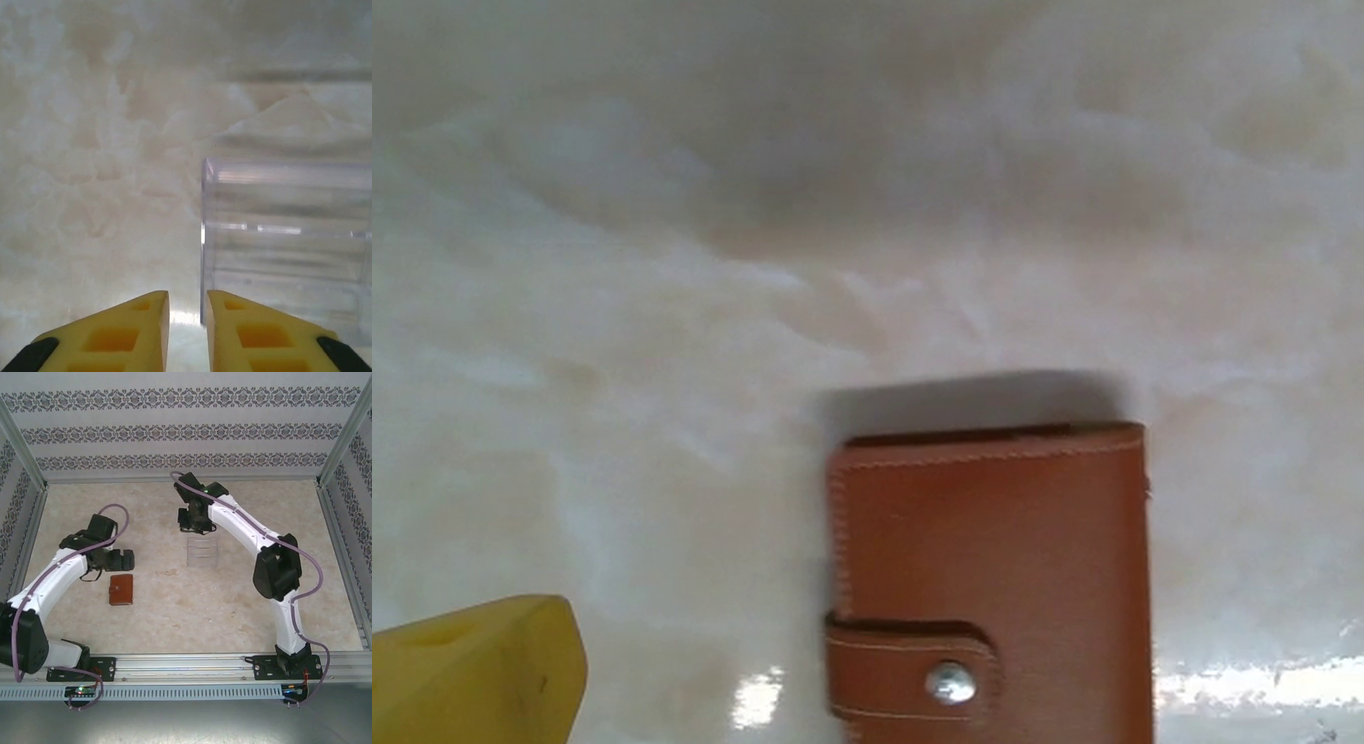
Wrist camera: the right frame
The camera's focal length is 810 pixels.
To center the small metal snap located at (948, 681) on the gripper's axis, what sideways and vertical motion is required? Roughly is fine.
0 inches left, 3 inches down
Still short of the small metal snap located at (948, 681) after the jaws advance 4 inches straight ahead? Yes or no?
no
